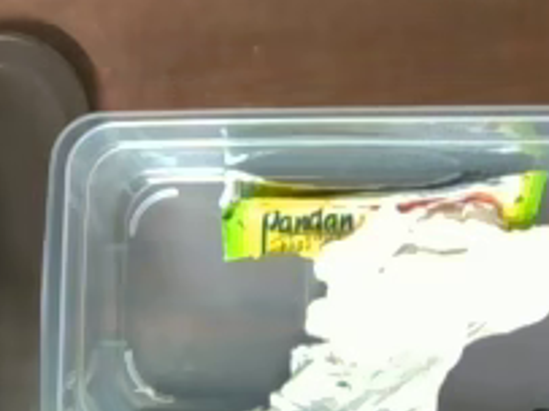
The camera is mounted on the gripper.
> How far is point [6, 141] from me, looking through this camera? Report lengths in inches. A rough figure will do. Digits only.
17
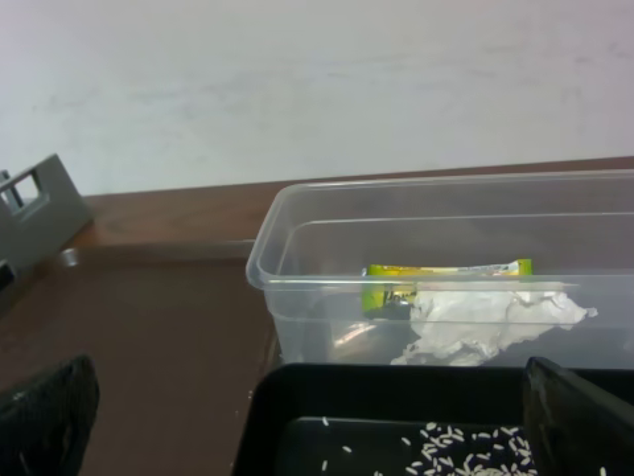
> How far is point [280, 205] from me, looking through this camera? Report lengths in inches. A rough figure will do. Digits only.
13
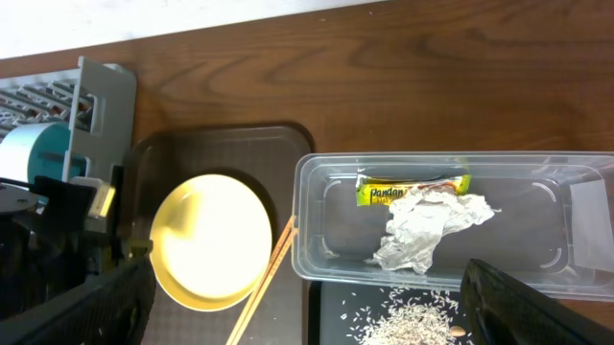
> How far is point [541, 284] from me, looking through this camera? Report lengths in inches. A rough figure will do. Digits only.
14
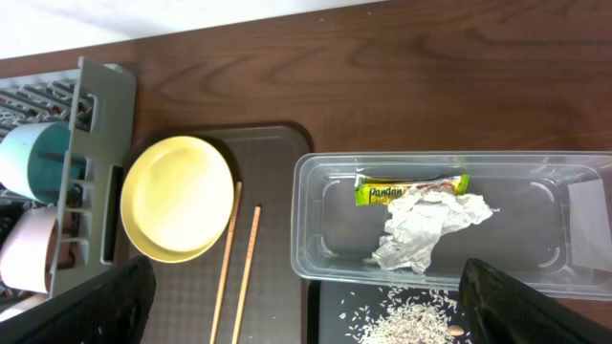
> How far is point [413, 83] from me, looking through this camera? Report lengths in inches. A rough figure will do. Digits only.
17
